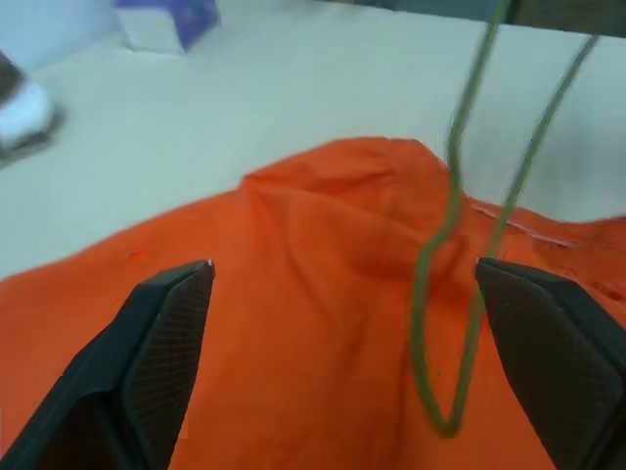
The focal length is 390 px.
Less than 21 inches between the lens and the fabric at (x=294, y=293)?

yes

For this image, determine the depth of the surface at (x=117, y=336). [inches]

~2.5 inches

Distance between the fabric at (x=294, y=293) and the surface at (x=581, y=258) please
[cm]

~18.4 centimetres

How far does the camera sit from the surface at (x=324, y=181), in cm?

~29.5 centimetres

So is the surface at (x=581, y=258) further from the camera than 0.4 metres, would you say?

no

